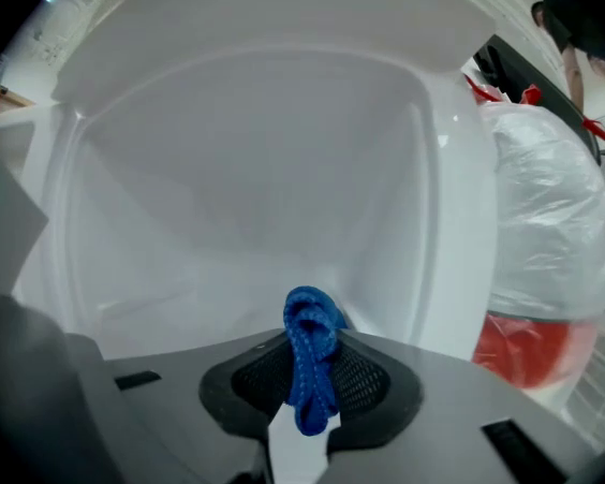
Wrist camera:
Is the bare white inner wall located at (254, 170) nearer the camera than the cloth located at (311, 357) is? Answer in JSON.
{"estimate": false}
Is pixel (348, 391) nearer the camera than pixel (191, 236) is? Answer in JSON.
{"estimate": true}
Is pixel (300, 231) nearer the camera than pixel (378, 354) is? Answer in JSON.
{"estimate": false}
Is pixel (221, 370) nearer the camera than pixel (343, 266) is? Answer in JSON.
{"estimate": true}
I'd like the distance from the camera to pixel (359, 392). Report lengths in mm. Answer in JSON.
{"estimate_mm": 58}
